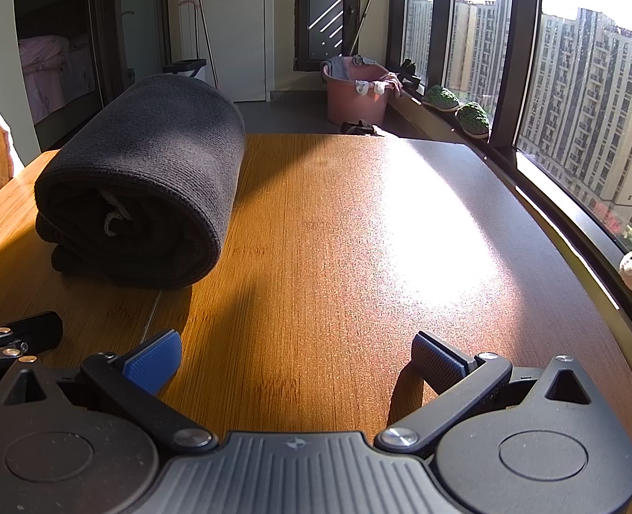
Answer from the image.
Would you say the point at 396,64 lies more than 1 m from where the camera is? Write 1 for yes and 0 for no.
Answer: 1
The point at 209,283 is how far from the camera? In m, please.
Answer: 0.175 m
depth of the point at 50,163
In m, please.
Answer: 0.133 m
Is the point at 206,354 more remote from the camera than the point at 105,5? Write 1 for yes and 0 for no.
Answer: 0
